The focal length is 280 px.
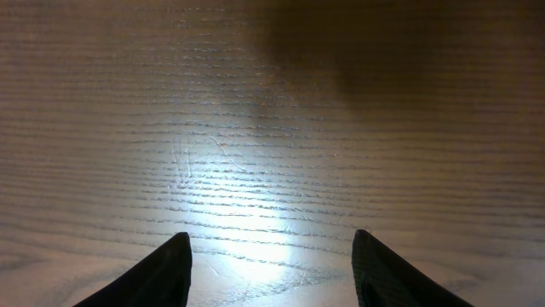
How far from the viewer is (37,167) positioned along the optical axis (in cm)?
15.7

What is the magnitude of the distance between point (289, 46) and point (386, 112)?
0.059 meters

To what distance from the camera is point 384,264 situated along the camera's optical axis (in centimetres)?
7.0

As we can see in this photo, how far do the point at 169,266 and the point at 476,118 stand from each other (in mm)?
155

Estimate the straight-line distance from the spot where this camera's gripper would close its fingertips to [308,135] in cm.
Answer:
7.0

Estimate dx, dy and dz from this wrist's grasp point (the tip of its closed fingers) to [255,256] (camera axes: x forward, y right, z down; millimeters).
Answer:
(75, -9, 29)

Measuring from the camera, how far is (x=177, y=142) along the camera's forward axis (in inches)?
5.89

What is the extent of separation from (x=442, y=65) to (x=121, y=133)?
168mm

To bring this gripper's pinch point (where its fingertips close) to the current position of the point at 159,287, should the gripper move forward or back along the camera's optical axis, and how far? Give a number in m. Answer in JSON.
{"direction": "back", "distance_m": 0.026}

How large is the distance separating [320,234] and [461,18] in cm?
13.0

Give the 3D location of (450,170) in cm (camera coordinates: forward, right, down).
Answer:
(14.8, 9.7, 1.0)

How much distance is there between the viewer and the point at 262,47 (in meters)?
0.133

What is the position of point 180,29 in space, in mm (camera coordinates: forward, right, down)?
(132, -43, -59)

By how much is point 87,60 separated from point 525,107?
0.221 meters

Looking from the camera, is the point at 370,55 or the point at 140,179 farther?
the point at 140,179

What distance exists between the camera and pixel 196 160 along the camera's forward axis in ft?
0.500

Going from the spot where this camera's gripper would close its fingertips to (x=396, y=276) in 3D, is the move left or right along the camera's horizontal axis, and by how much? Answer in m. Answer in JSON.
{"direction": "right", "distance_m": 0.030}

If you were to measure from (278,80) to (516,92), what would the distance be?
4.63 inches

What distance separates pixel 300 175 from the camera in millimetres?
153

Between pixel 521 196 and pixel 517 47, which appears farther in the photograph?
pixel 521 196

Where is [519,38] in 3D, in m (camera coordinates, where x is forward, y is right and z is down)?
(0.128, 0.116, -0.053)

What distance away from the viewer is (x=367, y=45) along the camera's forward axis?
131 millimetres

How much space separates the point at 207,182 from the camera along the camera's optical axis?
0.156 metres

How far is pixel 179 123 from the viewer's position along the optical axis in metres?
0.146
